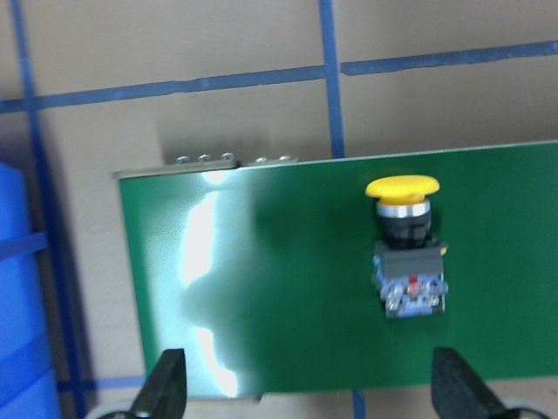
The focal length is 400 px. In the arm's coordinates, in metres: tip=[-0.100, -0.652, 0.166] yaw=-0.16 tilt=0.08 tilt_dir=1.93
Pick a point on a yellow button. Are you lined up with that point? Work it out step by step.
Yellow button: at (410, 189)
Going straight down, the gripper lands at: (307, 292)
Gap right in the picture ≈ 0.061 m
Gap up in the picture ≈ 0.065 m
Picture right, in the arm's axes = (cos(yaw), sin(yaw)) = (cos(-0.16), sin(-0.16)) = (0.987, -0.159)
Picture up, in the arm's axes = (-sin(yaw), cos(yaw)) = (0.159, 0.987)
Move = gap right · picture right + gap up · picture up = 0.061 · (0.987, -0.159) + 0.065 · (0.159, 0.987) = (0.071, 0.054) m
Target = tip + move = (-0.100, -0.652) + (0.071, 0.054) = (-0.029, -0.598) m
Length of the move = √(0.071² + 0.054²) = 0.089 m
Lined up (within 0.02 m)? 0.089 ≥ 0.02, so no
